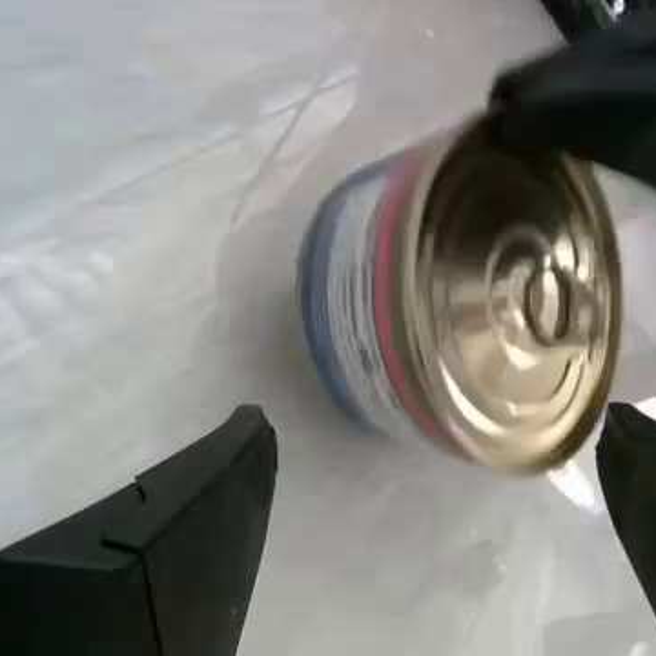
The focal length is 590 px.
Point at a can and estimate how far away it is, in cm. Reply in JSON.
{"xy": [461, 285], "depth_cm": 12.8}
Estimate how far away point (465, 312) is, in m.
0.129
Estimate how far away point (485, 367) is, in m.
0.130
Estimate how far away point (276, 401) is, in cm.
15.5
